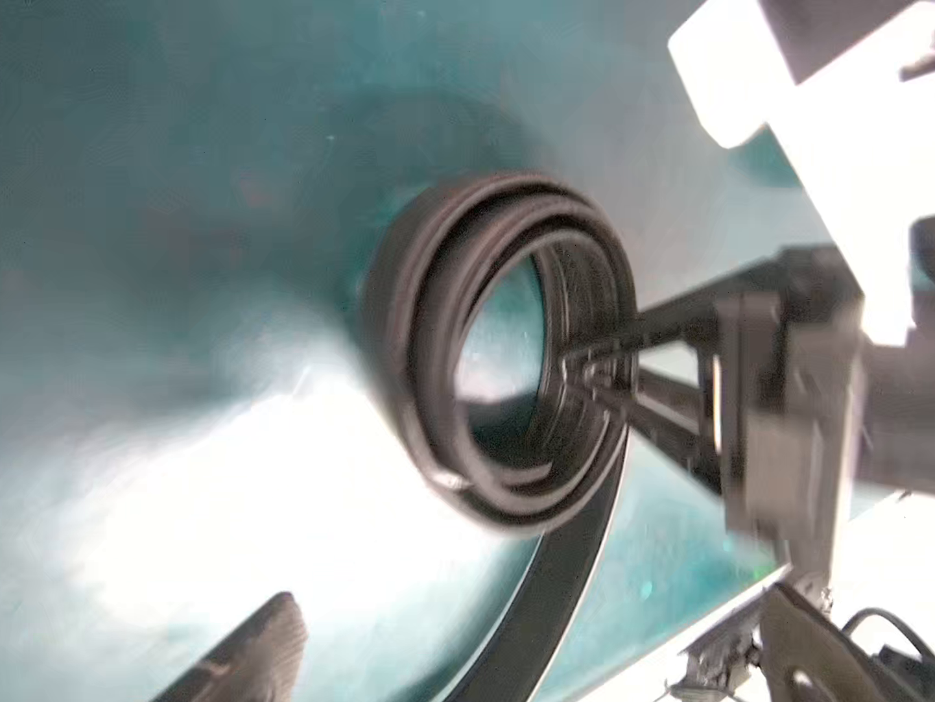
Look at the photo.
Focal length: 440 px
remaining stroke from fingertips to the coiled black belt at (437, 351): 0.051 m
fingers-to-coiled black belt at (437, 351) vertical offset, tool frame: 0.039 m up
